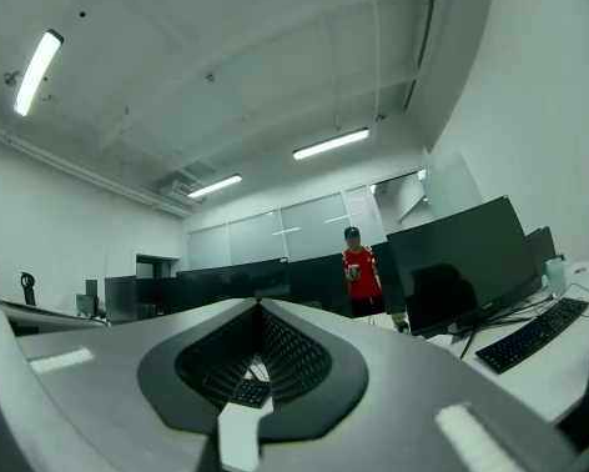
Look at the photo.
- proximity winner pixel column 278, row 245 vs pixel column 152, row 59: pixel column 152, row 59
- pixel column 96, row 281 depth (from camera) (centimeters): 162
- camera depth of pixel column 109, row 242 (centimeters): 237
